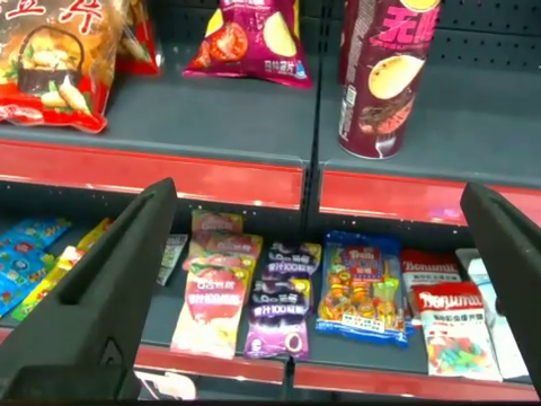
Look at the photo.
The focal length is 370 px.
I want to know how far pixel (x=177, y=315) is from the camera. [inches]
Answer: 26.3 inches.
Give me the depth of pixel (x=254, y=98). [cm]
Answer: 44.0 centimeters.
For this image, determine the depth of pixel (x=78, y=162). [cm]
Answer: 36.5 centimeters.
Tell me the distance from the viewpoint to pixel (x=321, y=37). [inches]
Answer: 21.0 inches.
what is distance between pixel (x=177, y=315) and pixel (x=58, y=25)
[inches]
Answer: 18.8 inches.
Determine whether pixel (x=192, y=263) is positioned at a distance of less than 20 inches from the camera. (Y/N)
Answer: N.
